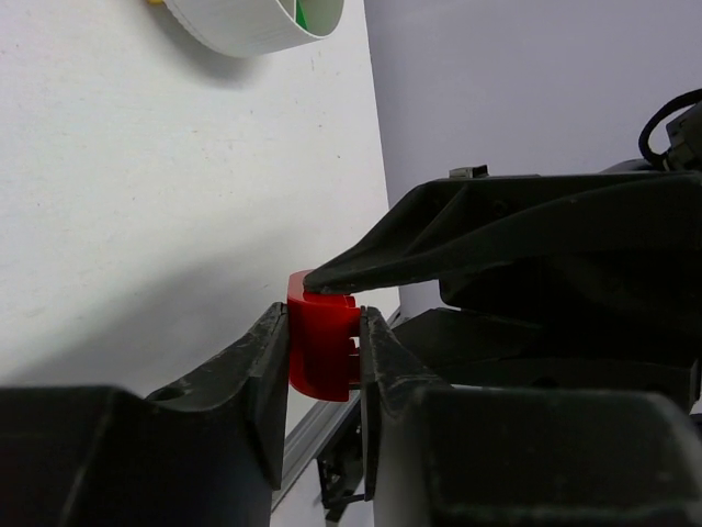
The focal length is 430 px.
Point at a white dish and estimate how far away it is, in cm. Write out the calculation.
Position in the image: (258, 33)
Opposite edges: (184, 29), (333, 29)
Size in the image = 333 - 184 = 149 px
Physical size: about 11.1 cm
Depth = focal length * physical size / size in the image = 430 * 11.1 / 149 = 32.0 cm
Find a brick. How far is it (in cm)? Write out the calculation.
Position in the image: (318, 354)
Opposite edges: (324, 295), (324, 400)
Size in the image = 400 - 295 = 105 px
Physical size: about 3.3 cm
Depth = focal length * physical size / size in the image = 430 * 3.3 / 105 = 13.5 cm
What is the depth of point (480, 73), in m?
0.64
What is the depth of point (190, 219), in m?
0.32
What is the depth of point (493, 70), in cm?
63.4
